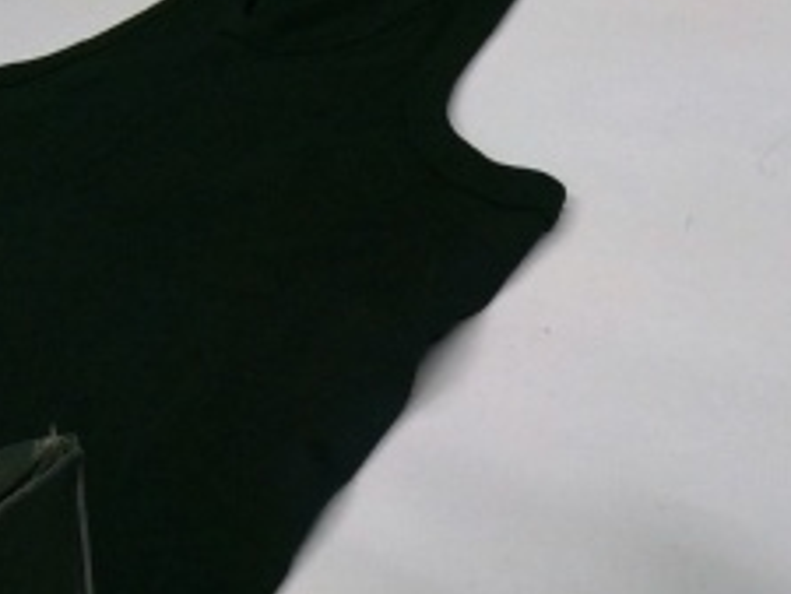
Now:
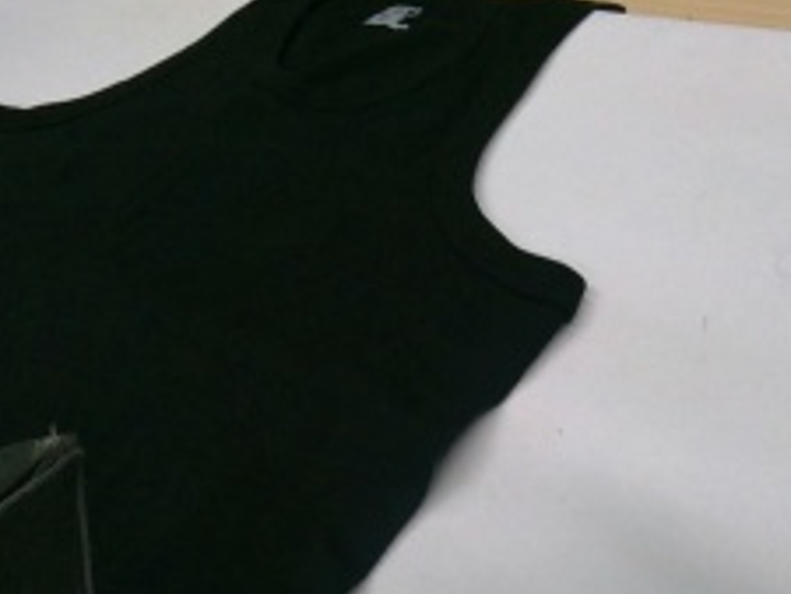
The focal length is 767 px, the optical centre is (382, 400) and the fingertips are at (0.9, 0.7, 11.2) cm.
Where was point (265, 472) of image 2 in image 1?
[242, 385]
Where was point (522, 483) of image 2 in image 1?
[509, 380]
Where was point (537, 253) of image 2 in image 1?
[515, 165]
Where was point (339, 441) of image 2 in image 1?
[317, 350]
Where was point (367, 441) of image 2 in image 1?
[347, 348]
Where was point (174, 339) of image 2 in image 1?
[143, 267]
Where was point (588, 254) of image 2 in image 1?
[568, 160]
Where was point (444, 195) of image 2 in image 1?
[418, 121]
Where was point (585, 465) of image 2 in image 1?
[574, 358]
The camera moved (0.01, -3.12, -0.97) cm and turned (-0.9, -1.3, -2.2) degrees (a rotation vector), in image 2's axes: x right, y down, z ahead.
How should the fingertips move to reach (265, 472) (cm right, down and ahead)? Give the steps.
Match in image 1: (242, 385)
Lens distortion: small
Corrected for the turn = (242, 385) rotated by (0.9, 1.3, 2.2) degrees = (261, 368)
Parallax in y = 368 - 472 = -104 px
Pixels from centre = 368 - 400 = -32 px
Depth = (focal length * move down - pixels from centre * move ahead) / parallax = (767 * (-3.12) - (-32) * (-0.97)) / (-104) = (-2393.04 - 31.04) / (-104) = -2424.08 / (-104) = 23.3 cm
Right of the camera = (x - centre x) * depth / focal length = (265 - 382) * 23.3 / 767 = -3.6 cm
Down from the camera = (y - centre y) * depth / focal length = (472 - 400) * 23.3 / 767 = 2.2 cm
Offset = (right, down, depth) - fingertips = (-3.6, 2.2, 23.3) - (0.9, 0.7, 11.2) = (-4.5, 1.5, 12.1) cm
Between the fingers? no
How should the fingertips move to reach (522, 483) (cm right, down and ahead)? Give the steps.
Match in image 1: (509, 380)
Lens distortion: small
Corrected for the turn = (509, 380) rotated by (0.9, 1.3, 2.2) degrees = (528, 373)
Parallax in y = 373 - 483 = -110 px
Pixels from centre = 373 - 400 = -27 px
Depth = (focal length * move down - pixels from centre * move ahead) / parallax = (767 * (-3.12) - (-27) * (-0.97)) / (-110) = (-2393.04 - 26.19) / (-110) = -2419.23 / (-110) = 22.0 cm
Right of the camera = (x - centre x) * depth / focal length = (522 - 382) * 22.0 / 767 = 4.0 cm
Down from the camera = (y - centre y) * depth / focal length = (483 - 400) * 22.0 / 767 = 2.4 cm
Offset = (right, down, depth) - fingertips = (4.0, 2.4, 22.0) - (0.9, 0.7, 11.2) = (3.1, 1.7, 10.8) cm
Between the fingers? no
